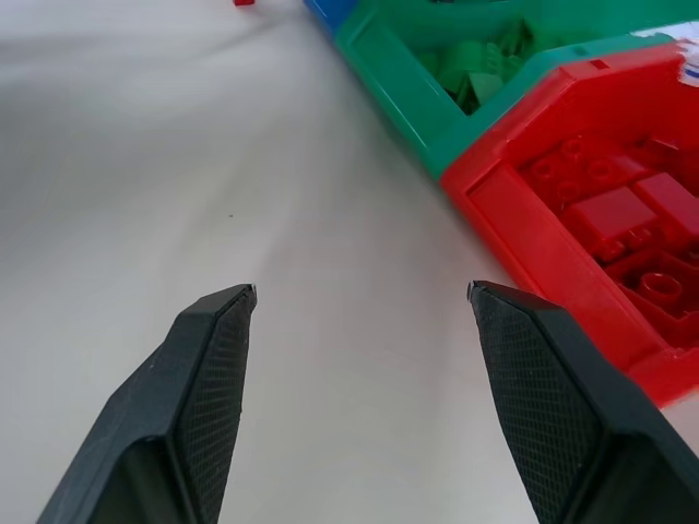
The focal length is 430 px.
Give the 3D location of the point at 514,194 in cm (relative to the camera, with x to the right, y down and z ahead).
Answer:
(7.0, -2.7, 17.7)

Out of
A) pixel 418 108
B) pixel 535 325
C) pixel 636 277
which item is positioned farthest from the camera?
pixel 418 108

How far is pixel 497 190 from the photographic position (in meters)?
0.182

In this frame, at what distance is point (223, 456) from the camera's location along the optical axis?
0.247 feet

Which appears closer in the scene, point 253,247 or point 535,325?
point 535,325

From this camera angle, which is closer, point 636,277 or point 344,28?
point 636,277

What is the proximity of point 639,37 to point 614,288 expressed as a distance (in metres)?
0.124

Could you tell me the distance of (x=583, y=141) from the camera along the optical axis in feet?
0.643

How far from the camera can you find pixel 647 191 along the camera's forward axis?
7.11 inches

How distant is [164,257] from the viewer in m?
0.198

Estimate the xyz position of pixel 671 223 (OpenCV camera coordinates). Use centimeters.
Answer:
(13.4, -1.5, 17.5)

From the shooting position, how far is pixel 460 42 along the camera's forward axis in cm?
28.0

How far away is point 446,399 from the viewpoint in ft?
0.542

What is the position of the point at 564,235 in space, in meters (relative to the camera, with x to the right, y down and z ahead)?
(0.084, -0.010, 0.164)

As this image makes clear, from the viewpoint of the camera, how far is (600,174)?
7.35 inches

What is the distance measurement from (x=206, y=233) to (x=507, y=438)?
0.543 feet

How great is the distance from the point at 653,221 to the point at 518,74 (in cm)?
8.1

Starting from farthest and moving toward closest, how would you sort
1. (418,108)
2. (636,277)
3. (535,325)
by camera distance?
1. (418,108)
2. (636,277)
3. (535,325)

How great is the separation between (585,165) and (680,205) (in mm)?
40

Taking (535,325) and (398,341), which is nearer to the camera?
(535,325)

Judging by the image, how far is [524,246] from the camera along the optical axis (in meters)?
0.173

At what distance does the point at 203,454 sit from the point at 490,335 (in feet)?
0.197

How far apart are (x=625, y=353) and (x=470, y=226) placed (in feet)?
0.306
